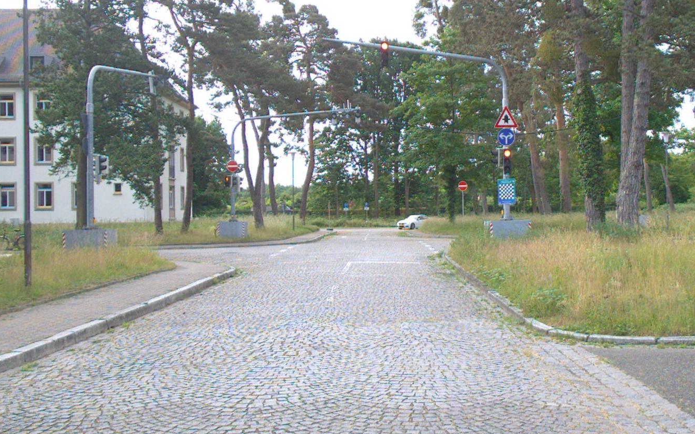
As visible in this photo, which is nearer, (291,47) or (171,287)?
(171,287)

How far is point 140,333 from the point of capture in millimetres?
11900

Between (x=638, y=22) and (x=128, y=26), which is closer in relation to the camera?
(x=638, y=22)

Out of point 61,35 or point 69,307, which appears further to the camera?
point 61,35

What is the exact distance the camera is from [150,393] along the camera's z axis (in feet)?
24.6

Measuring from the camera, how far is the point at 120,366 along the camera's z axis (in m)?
9.01

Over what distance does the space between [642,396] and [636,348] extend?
2512mm

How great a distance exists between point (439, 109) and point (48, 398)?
5349cm

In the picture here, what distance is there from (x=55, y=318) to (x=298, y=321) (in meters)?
3.64

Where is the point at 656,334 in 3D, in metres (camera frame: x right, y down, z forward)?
(3.73, 1.36, 9.95)

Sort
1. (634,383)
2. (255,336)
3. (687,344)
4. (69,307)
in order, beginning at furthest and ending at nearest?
(69,307) > (255,336) > (687,344) > (634,383)

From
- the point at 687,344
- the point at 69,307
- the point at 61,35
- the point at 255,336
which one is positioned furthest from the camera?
the point at 61,35

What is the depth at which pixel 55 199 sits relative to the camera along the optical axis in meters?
70.4

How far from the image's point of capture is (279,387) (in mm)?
7420

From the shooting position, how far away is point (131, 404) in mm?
7025

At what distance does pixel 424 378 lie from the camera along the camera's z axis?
25.3ft

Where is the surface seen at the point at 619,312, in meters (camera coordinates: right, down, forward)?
(3.52, 1.19, 10.69)

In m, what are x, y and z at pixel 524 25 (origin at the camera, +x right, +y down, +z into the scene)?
(6.14, -6.36, 28.88)

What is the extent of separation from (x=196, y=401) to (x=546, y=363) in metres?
3.63

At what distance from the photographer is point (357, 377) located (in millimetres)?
7695

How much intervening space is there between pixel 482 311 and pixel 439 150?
4398 centimetres

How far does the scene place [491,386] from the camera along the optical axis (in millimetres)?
7201

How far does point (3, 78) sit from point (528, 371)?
233ft
